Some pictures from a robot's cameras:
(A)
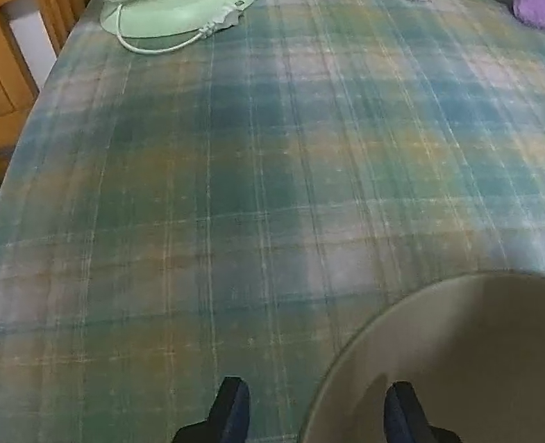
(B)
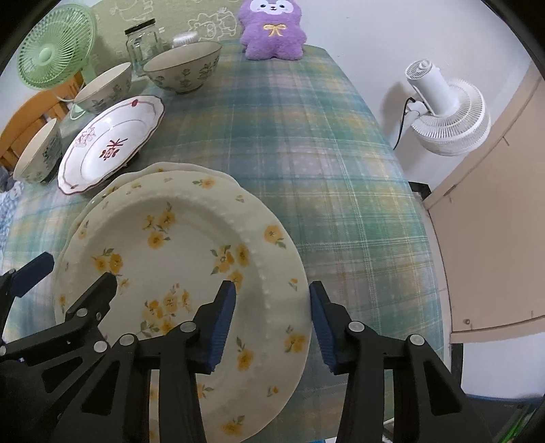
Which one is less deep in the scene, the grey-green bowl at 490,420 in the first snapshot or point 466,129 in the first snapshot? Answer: The grey-green bowl at 490,420 in the first snapshot
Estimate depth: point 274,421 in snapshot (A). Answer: 18.6 centimetres
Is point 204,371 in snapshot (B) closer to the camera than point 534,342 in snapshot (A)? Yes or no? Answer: Yes
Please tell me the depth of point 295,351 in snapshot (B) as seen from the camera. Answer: 9.3 centimetres
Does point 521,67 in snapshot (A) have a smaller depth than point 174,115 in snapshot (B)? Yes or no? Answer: No
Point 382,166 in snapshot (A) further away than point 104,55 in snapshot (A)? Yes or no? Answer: No
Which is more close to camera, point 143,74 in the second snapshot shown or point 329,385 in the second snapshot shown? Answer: Point 329,385 in the second snapshot shown
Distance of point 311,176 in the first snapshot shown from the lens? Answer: 26.9 centimetres
